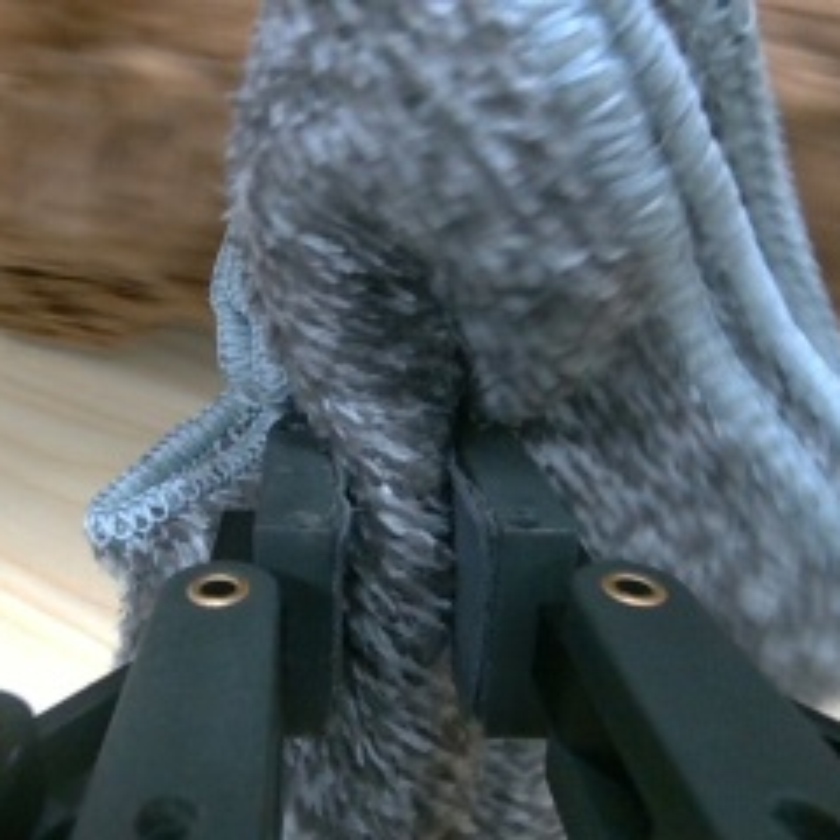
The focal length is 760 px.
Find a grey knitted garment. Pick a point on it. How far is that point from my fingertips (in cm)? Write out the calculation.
Where the fingertips would meet: pixel (377, 463), depth ≈ 11.2 cm
Grey knitted garment: pixel (516, 250), depth ≈ 7.4 cm
Forward = object depth - fingertip depth = 7.4 - 11.2 = -3.8 cm
Right of the fingertips ≈ 1.1 cm
Down from the fingertips ≈ -2.3 cm
Total distance = √(forward² + right² + down²) = √((-3.8)² + 1.1² + (-2.3)²) = 4.6 cm
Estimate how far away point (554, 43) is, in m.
0.067
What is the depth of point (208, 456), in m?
0.097
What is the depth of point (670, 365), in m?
0.083
